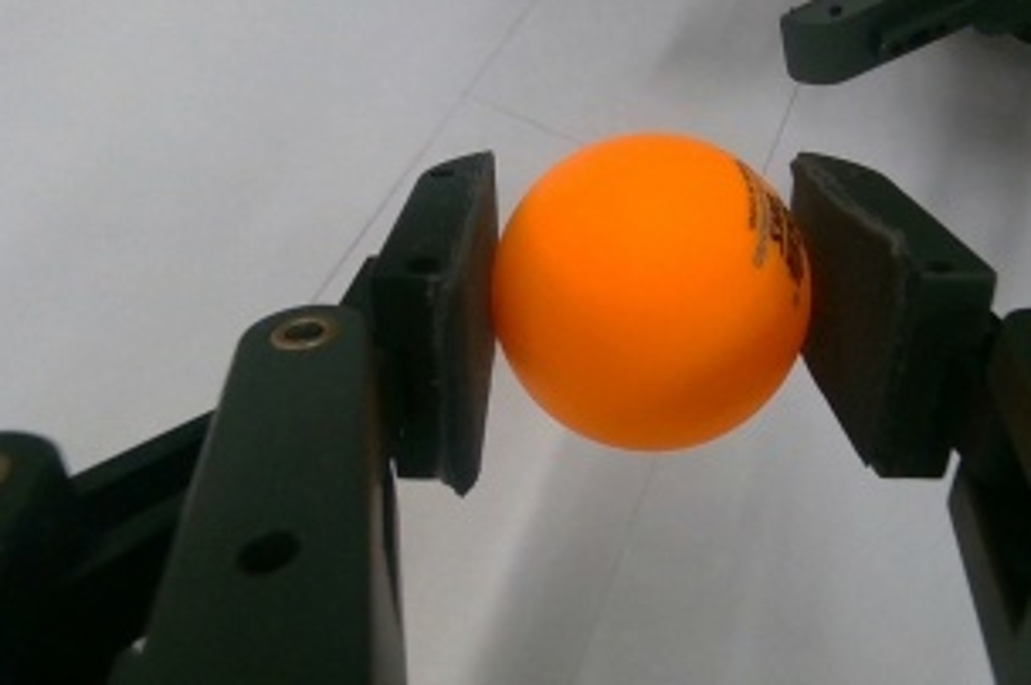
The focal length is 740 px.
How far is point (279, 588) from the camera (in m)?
0.046
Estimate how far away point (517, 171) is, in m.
0.213
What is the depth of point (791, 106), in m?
0.245
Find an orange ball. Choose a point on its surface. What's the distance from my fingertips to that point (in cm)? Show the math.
Where the fingertips would meet: pixel (629, 246), depth ≈ 10.8 cm
Orange ball: pixel (652, 276), depth ≈ 7.3 cm
Forward = object depth - fingertip depth = 7.3 - 10.8 = -3.5 cm
Right of the fingertips ≈ 0.1 cm
Down from the fingertips ≈ 0.4 cm
Total distance = sqrt(forward^2 + right^2 + down^2) = sqrt((-3.5)^2 + 0.1^2 + 0.4^2) = 3.5 cm
